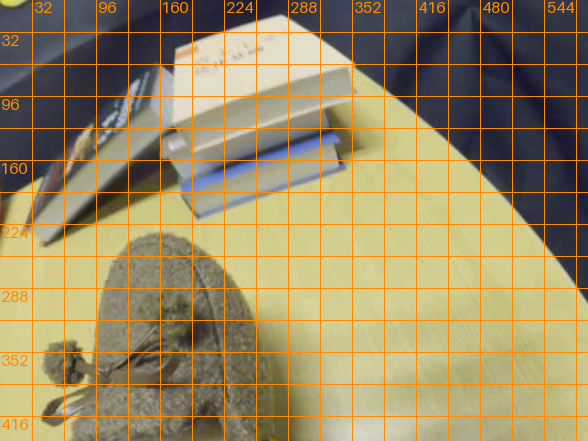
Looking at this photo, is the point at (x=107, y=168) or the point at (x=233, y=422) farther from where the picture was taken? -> the point at (x=107, y=168)
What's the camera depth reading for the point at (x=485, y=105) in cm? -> 78.8 cm
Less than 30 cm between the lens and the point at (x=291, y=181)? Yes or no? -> no
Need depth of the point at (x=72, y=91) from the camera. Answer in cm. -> 61.1 cm
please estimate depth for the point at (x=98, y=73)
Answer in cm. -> 60.7 cm
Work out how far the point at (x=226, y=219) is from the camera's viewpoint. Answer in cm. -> 39.0 cm
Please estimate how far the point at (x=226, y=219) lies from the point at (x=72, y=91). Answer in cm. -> 50.7 cm
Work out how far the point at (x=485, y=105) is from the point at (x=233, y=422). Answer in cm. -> 91.4 cm
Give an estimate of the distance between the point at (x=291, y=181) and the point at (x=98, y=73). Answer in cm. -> 50.0 cm
